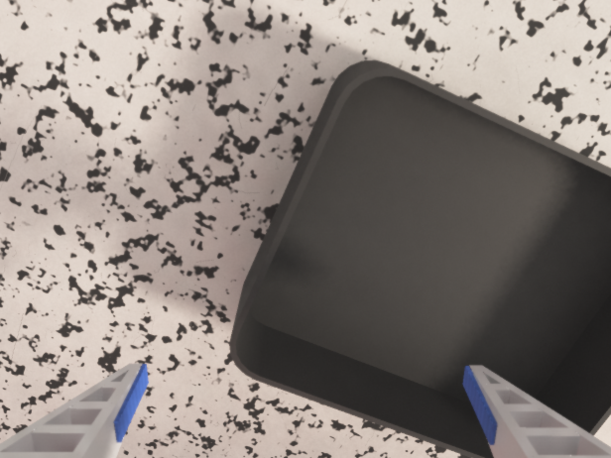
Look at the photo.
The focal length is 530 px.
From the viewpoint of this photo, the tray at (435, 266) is 7.4 inches away.
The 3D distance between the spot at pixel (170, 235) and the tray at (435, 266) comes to 3.7 inches.
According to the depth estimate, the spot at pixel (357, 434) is 8.6 inches from the camera.
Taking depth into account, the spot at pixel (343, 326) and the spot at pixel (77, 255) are 3.9 inches apart.
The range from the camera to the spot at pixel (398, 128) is 6.7 inches.
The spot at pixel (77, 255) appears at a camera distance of 7.5 inches.
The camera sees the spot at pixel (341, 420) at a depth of 8.5 inches.
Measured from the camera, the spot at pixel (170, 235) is 7.3 inches away.
